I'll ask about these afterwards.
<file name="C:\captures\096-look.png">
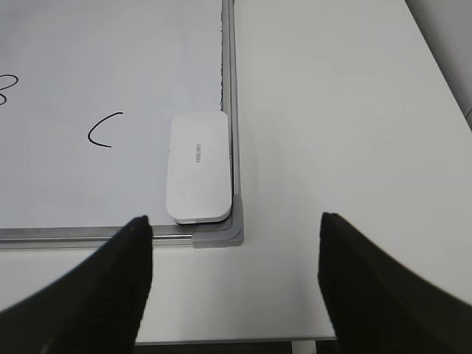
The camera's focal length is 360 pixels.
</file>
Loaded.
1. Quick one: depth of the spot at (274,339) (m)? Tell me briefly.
The spot at (274,339) sits 0.313 metres from the camera.
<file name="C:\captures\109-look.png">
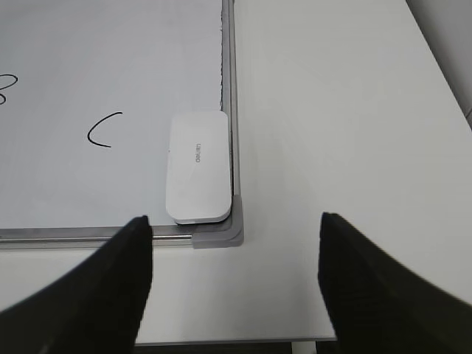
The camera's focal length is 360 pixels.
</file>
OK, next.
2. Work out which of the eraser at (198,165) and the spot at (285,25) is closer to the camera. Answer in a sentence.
Looking at the eraser at (198,165) and the spot at (285,25), the camera sits closer to the eraser at (198,165).
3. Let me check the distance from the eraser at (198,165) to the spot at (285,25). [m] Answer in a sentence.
The vector from the eraser at (198,165) to the spot at (285,25) has a length of 0.317 metres.
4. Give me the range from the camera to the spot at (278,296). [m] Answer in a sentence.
From the viewpoint of this photo, the spot at (278,296) is 0.331 metres away.
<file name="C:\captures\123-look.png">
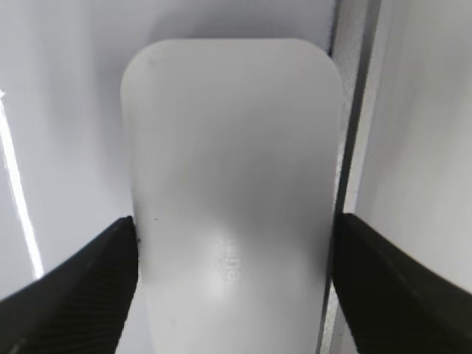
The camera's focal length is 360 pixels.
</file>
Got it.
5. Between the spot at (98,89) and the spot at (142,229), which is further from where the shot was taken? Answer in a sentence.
Between the spot at (142,229) and the spot at (98,89), the object deeper in the scene is the spot at (98,89).
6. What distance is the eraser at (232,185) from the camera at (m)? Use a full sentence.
The camera's distance to the eraser at (232,185) comes out to 0.106 metres.
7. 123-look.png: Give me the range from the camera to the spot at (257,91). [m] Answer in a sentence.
Relative to the camera, the spot at (257,91) sits at a depth of 0.099 metres.
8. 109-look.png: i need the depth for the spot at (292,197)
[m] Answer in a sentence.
Measured from the camera, the spot at (292,197) is 0.391 metres away.
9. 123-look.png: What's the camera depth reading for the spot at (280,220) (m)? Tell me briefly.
The depth of the spot at (280,220) is 0.110 metres.
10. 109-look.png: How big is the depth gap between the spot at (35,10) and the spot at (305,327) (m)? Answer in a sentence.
The additional distance from the camera to the spot at (35,10), beyond the spot at (305,327), is 0.271 metres.
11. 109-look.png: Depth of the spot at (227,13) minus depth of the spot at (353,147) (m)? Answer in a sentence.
The camera's distance to the spot at (227,13) is greater than its distance to the spot at (353,147) by 0.151 metres.
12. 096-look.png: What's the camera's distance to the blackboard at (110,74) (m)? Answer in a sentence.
Seen from the camera, the blackboard at (110,74) lies at a depth of 0.497 metres.
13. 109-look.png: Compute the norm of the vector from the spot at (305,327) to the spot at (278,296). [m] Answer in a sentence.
The direct distance between the spot at (305,327) and the spot at (278,296) works out to 0.034 metres.
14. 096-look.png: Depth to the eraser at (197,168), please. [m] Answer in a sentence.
Along the camera's viewing axis, the eraser at (197,168) is 0.382 metres out.
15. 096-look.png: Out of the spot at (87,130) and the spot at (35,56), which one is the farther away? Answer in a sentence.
Out of the spot at (87,130) and the spot at (35,56), the one further from the camera is the spot at (35,56).
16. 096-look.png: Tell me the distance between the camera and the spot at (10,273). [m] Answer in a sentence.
The spot at (10,273) has a depth from the camera of 0.344 metres.
